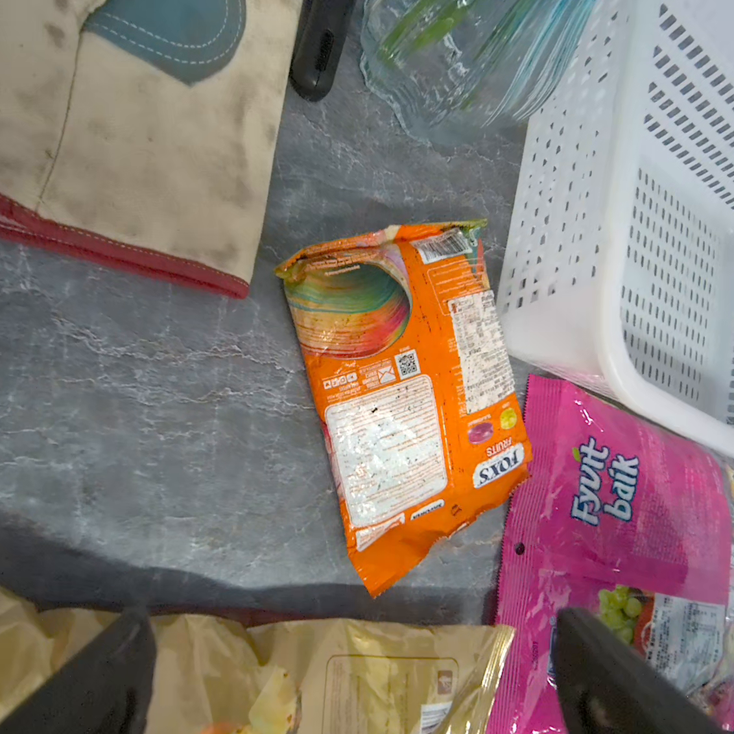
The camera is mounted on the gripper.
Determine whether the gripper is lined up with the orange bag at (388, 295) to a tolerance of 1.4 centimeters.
no
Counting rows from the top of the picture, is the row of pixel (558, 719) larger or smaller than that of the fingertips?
larger
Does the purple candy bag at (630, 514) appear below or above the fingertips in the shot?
above
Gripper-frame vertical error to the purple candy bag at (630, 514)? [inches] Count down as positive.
4.8
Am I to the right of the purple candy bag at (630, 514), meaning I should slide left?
no
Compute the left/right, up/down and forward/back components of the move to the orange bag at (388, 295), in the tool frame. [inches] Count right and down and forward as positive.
(0.8, -1.0, 5.9)
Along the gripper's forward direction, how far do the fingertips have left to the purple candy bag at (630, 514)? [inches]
6.6
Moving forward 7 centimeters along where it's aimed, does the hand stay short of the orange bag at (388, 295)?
yes
